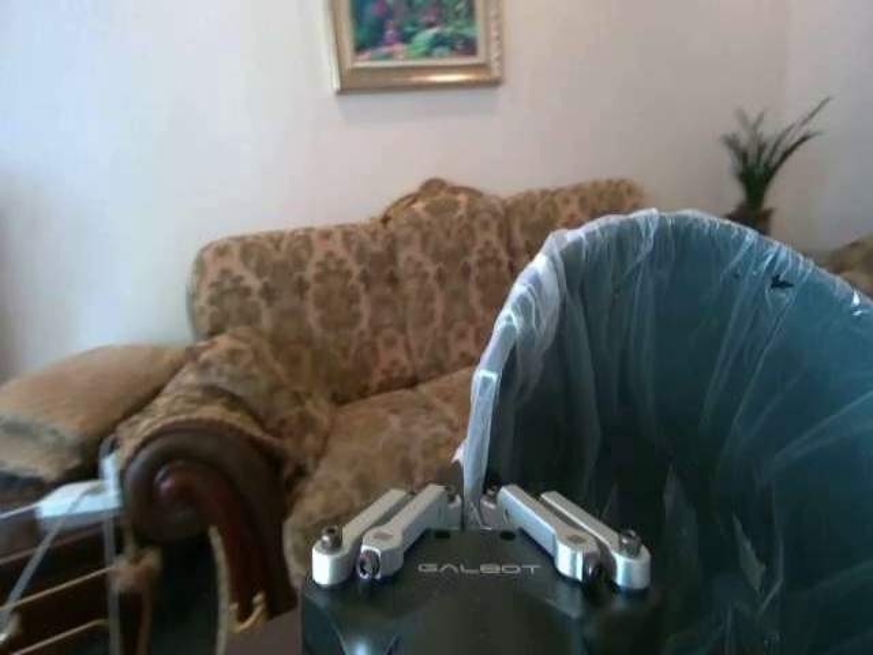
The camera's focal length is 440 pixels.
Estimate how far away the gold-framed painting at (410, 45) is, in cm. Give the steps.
True span ~ 78.9 cm
Endpoints: (332, 45), (501, 45)
Span in pixels = 501 - 332 = 169 px
Distance = focal length * true span / span in pixels = 440 * 78.9 / 169 = 205.4 cm
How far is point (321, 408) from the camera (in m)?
1.391
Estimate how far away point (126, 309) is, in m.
1.693
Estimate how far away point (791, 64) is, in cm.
286.8
